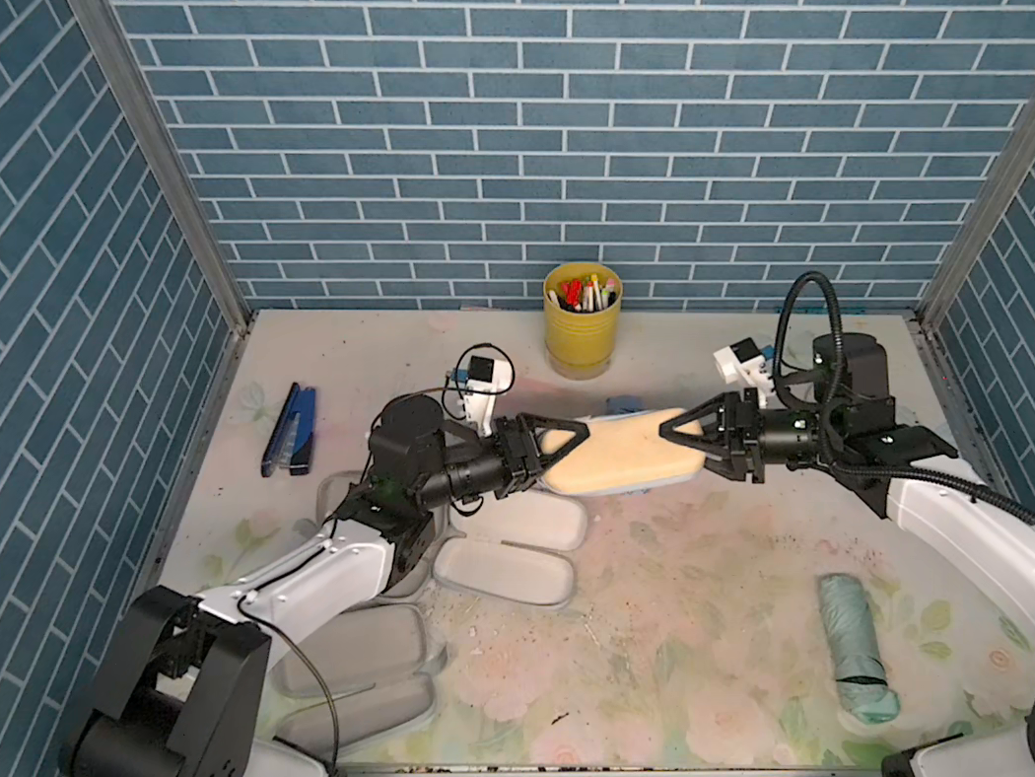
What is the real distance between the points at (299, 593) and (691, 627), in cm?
53.5
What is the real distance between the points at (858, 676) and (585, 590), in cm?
33.1
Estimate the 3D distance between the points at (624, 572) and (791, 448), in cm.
32.6
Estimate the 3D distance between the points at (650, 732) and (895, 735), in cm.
27.8
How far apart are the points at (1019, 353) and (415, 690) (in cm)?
94.6
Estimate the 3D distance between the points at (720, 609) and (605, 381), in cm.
39.9
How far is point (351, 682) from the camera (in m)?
0.842
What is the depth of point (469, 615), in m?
0.905
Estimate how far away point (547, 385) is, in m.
1.160
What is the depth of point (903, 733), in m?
0.822
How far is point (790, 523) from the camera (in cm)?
99.0
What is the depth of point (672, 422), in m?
0.753
